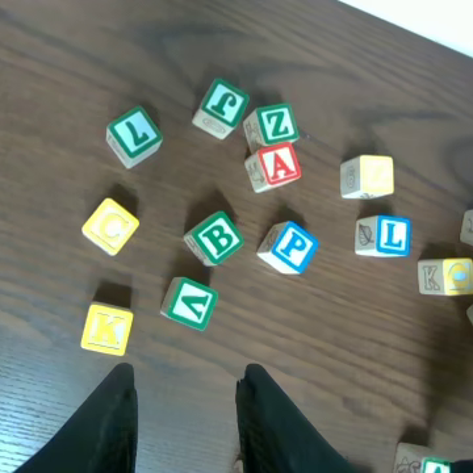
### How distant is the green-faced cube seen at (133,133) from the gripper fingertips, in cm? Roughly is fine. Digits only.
24

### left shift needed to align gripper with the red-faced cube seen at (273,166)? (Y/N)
N

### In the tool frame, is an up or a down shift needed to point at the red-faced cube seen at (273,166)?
down

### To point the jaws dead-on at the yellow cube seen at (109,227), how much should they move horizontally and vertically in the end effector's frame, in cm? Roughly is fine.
left by 5; down by 5

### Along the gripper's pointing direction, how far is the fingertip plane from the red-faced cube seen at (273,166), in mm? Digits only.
246

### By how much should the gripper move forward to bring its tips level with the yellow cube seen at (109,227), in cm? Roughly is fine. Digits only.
20

